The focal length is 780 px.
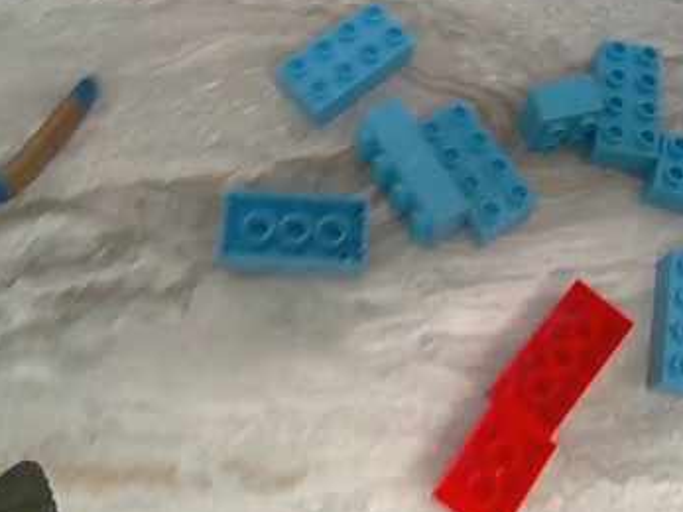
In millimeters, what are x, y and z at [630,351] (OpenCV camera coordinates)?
(133, 44, 347)

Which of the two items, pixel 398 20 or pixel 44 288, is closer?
pixel 44 288

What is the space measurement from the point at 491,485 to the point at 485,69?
20.8 centimetres

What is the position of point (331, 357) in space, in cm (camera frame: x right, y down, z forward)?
(-0.4, 4.5, 34.6)

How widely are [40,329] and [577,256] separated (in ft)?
0.805

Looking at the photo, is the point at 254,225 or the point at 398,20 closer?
the point at 254,225

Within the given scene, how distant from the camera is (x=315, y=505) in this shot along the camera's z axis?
1.068ft

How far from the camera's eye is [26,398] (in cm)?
33.9

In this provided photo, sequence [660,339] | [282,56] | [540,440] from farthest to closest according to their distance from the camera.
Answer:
[282,56] → [660,339] → [540,440]

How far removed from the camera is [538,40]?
40.0 centimetres

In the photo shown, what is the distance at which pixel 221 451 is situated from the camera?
13.08 inches

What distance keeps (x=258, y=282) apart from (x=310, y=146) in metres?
0.072

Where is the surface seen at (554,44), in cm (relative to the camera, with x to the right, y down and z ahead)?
(11.3, -11.3, 40.0)

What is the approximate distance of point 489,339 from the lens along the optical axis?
348 mm

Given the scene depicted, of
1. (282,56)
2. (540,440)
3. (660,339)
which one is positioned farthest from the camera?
(282,56)

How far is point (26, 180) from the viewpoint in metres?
0.363

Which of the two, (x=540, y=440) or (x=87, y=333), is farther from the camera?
(x=87, y=333)

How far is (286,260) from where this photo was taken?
33.9 cm

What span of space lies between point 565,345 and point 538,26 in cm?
17.9

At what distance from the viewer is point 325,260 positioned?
1.105 ft

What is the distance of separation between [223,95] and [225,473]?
18.0 centimetres

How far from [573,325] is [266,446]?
0.141 meters

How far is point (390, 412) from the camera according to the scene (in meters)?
0.338
